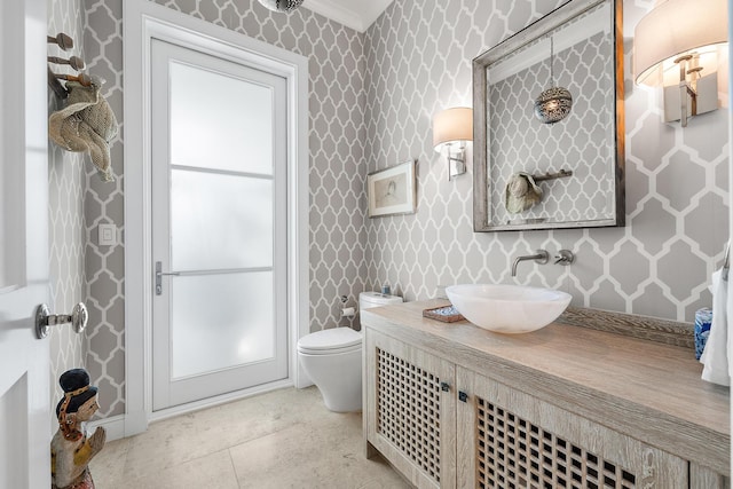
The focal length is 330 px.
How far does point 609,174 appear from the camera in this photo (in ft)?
4.00

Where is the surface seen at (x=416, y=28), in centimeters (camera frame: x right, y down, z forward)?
(32, -141, 214)

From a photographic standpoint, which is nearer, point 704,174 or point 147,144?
point 704,174

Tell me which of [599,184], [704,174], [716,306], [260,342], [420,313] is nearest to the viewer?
[716,306]

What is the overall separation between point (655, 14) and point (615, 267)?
0.82 m

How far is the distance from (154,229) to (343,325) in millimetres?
1444

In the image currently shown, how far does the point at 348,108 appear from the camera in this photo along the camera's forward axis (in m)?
2.61

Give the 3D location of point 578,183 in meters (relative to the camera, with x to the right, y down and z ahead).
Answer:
(0.86, -0.25, 1.33)

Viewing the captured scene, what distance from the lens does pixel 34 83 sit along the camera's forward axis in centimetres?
66

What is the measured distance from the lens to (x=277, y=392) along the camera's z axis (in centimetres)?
232

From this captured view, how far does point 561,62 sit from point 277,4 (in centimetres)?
123

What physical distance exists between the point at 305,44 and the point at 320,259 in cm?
158

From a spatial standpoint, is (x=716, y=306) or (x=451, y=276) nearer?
(x=716, y=306)

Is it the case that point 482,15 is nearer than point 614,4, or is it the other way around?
point 614,4

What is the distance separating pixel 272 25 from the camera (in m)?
2.25

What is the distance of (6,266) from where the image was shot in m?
0.57

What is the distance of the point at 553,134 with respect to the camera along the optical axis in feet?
4.66

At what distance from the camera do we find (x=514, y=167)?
1582mm

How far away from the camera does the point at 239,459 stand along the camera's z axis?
160cm

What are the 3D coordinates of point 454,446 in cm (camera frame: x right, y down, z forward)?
(30, 69, 113)

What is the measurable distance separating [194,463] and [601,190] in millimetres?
2156

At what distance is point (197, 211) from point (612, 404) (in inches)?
87.6

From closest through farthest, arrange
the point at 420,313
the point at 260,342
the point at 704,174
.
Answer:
the point at 704,174 → the point at 420,313 → the point at 260,342
